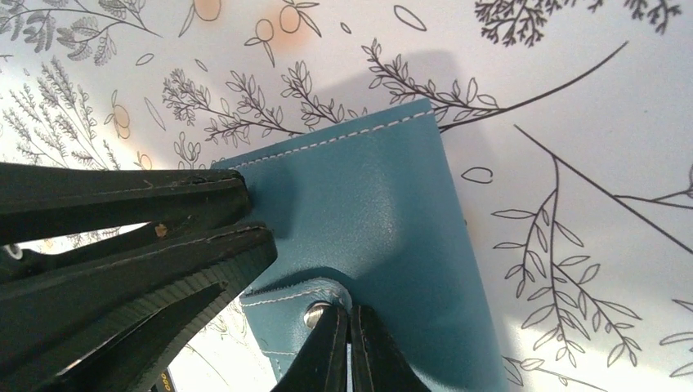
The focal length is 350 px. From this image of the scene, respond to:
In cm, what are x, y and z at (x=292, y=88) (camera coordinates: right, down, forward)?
(-1.6, -3.1, 9.8)

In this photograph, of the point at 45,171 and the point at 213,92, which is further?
the point at 213,92

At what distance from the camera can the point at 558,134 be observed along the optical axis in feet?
0.235

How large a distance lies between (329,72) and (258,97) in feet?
0.084

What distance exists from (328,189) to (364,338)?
0.035 m

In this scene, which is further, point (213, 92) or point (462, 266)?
point (213, 92)

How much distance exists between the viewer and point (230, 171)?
0.092 metres

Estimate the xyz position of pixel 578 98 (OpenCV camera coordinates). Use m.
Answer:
(0.045, -0.020, 0.068)

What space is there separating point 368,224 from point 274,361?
6.0 centimetres

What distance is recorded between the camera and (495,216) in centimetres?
8.3

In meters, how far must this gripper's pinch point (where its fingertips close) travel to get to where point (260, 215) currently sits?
0.039

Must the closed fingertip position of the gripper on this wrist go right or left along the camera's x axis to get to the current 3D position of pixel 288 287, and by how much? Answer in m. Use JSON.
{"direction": "left", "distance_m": 0.018}

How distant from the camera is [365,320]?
8.1 cm

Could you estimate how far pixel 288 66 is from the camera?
0.314 ft

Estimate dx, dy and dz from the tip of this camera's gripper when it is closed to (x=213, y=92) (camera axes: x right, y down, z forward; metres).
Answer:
(-0.045, -0.068, 0.016)

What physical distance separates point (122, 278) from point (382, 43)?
74mm

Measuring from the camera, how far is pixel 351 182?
0.082m

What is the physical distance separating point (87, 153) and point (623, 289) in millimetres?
203

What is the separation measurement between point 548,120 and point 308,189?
0.181 feet

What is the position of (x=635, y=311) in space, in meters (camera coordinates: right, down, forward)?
(0.063, 0.025, 0.076)

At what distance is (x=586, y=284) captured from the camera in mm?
79

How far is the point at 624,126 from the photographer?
0.217 ft

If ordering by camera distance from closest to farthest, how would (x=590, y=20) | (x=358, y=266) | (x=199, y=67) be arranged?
(x=590, y=20) → (x=358, y=266) → (x=199, y=67)

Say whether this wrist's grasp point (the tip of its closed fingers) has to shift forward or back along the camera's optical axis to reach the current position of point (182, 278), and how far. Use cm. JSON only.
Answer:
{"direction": "back", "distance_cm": 2.4}

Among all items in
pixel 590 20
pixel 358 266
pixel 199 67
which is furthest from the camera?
pixel 199 67

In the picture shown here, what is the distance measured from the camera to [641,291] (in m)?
0.074

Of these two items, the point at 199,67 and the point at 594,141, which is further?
the point at 199,67
